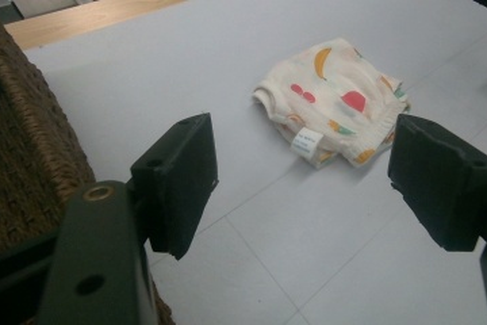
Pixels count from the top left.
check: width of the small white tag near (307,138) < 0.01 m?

No.

